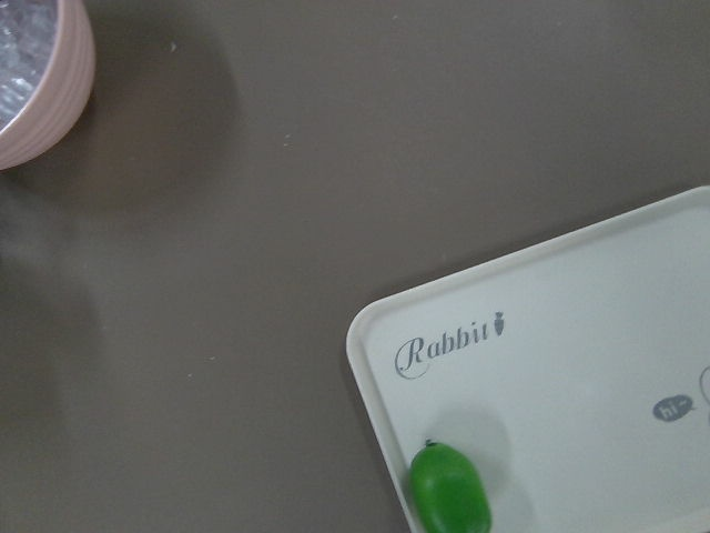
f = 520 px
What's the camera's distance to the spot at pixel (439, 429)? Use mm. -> Around 375 mm.
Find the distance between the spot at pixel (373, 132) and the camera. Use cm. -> Around 39.8 cm.
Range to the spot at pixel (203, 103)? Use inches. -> Around 16.3 in.
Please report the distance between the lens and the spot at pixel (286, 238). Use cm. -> Around 39.8 cm.
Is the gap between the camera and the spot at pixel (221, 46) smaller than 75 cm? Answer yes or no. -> Yes.
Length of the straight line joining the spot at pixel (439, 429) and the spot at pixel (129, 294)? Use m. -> Around 0.260 m.
